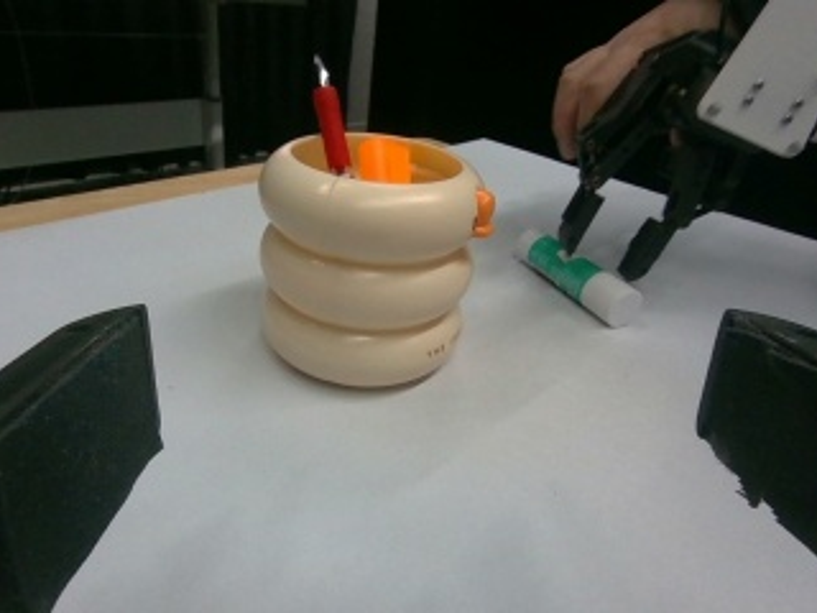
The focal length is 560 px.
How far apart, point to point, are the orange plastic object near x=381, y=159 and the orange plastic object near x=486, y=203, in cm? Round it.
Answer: ~6 cm.
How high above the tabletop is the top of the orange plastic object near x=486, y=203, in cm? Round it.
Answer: ~9 cm.
